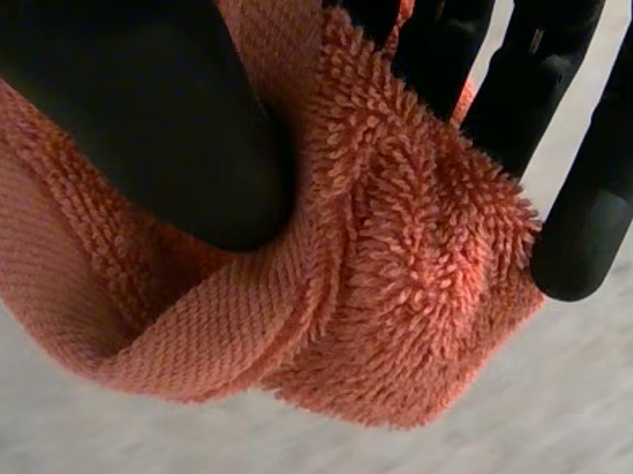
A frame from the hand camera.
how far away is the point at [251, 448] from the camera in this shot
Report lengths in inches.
The distance between the lens and the point at [251, 448] is 18.9in.
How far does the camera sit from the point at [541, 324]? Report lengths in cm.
The camera sees the point at [541, 324] at a depth of 55.3cm.
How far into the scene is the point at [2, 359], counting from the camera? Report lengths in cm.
The depth of the point at [2, 359] is 45.7cm.
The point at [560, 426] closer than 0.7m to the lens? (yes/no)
yes
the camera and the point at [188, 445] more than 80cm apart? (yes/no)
no
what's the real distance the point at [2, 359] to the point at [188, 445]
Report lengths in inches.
The point at [2, 359] and the point at [188, 445] sit about 5.6in from each other.
